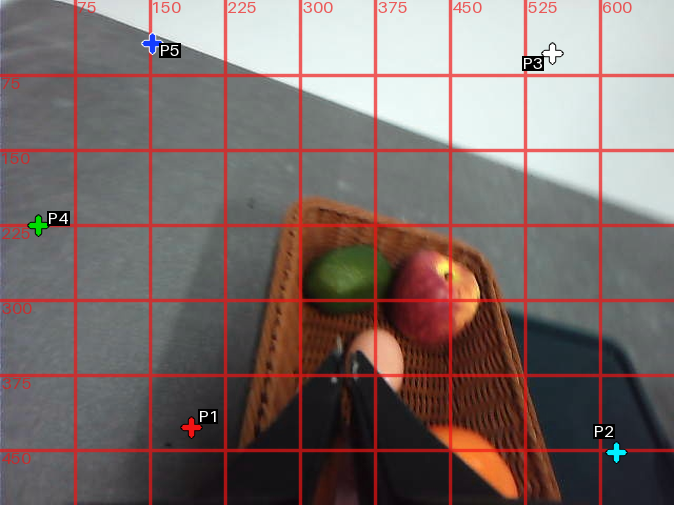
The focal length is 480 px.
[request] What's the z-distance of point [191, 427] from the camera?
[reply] 12.3 inches
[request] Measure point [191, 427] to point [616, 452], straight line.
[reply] 14.1 inches
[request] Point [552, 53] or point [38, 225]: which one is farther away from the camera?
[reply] Point [552, 53]
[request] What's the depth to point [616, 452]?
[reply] 16.5 inches
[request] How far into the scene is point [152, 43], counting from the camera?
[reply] 25.6 inches
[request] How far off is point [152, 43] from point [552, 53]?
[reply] 21.5 inches
